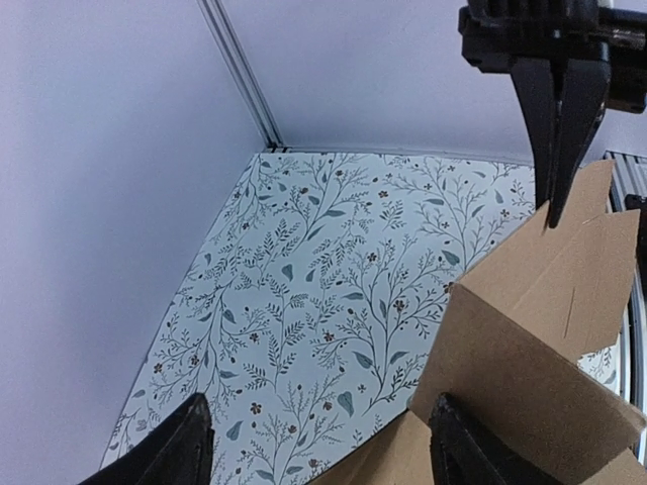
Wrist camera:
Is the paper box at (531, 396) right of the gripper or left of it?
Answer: It's right for the paper box at (531, 396).
